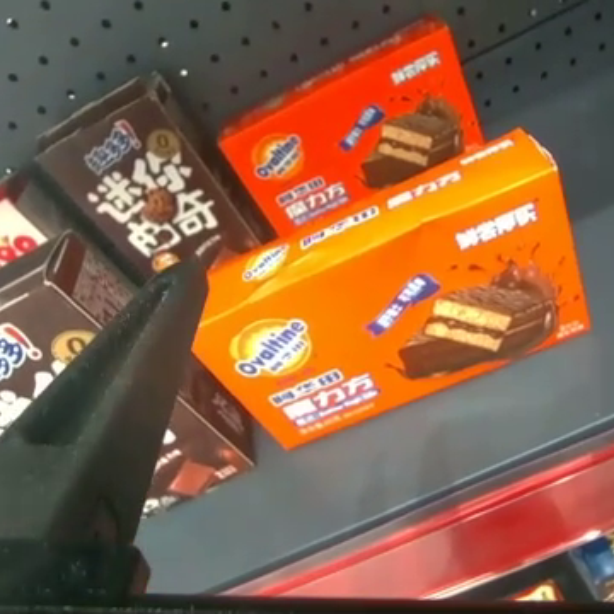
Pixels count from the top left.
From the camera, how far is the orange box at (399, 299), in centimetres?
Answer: 24.9cm from the camera.
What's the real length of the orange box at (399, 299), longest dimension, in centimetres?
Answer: Around 17.1cm long.
